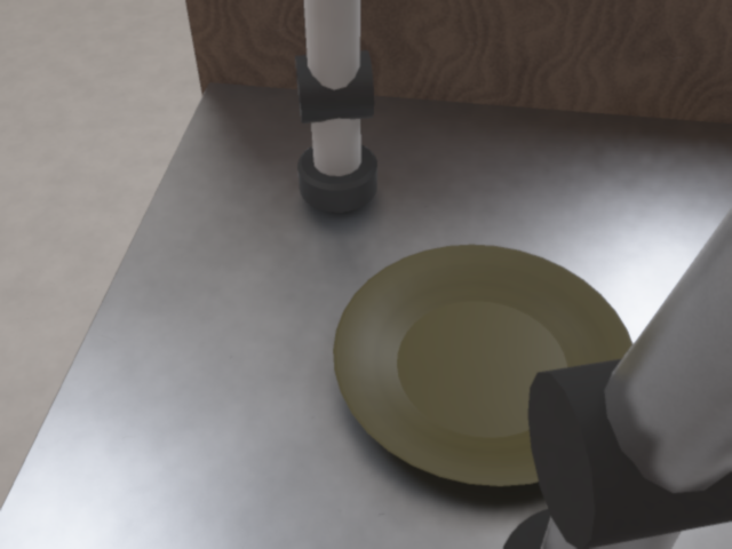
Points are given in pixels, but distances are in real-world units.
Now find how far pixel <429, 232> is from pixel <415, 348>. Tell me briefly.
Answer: I'd say 140 millimetres.
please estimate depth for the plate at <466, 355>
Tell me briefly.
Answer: 666 millimetres.
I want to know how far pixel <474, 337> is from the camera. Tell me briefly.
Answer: About 678 millimetres from the camera.
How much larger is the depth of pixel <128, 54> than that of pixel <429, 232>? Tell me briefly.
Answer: By about 1441 millimetres.
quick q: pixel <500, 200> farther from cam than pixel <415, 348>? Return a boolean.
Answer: true
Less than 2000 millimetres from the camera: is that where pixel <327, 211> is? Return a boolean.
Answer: true
